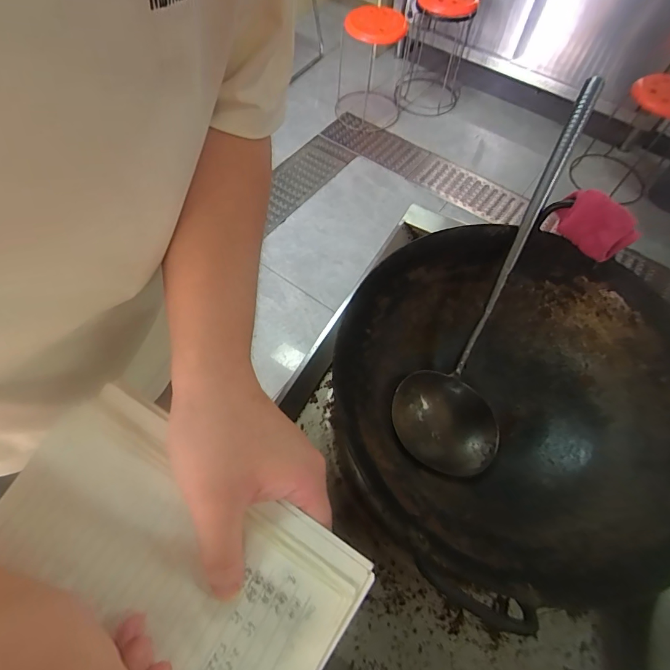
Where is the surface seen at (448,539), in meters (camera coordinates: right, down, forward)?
(0.105, 0.190, 0.353)

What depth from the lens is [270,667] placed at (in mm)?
199

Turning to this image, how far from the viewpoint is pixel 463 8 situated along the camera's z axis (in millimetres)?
1883

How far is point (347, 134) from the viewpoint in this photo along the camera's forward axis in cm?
205.9

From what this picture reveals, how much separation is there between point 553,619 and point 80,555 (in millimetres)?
457

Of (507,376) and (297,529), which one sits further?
(507,376)

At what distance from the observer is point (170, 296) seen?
253 millimetres

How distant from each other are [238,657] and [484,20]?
8.647ft

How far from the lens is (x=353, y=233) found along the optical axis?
5.545 ft

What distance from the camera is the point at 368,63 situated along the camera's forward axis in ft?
6.878

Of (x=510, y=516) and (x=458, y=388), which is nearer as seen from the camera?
(x=510, y=516)

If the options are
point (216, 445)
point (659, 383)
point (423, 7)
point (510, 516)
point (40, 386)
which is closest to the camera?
point (216, 445)

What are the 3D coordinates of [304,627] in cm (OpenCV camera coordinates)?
(-1.6, 15.7, 20.4)

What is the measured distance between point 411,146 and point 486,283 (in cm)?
176.4

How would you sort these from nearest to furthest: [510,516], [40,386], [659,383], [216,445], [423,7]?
[216,445] → [40,386] → [510,516] → [659,383] → [423,7]

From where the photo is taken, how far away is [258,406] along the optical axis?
223 mm

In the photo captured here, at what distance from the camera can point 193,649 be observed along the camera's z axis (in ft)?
0.653

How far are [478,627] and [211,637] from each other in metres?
0.330

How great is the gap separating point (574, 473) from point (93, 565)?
473mm

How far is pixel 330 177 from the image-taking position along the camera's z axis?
1.883 metres

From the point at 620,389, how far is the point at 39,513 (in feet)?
1.915

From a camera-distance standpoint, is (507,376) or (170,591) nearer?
(170,591)

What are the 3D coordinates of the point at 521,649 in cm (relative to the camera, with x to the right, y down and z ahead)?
(19.3, 32.4, 39.4)
